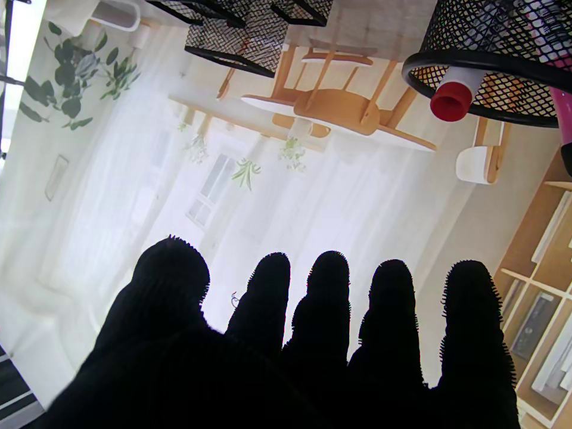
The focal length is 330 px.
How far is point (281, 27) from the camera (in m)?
0.341
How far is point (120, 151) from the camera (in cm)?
86.2
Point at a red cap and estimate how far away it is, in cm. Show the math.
Location: (453, 99)
Edges: (435, 93), (468, 110)
Apparent span = sqrt((468 - 435)^2 + (110 - 93)^2) = 37 px
Actual span ≈ 1.4 cm
Depth = focal length * actual span / apparent span = 330 * 1.4 / 37 = 12.5 cm
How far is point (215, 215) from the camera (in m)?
0.628
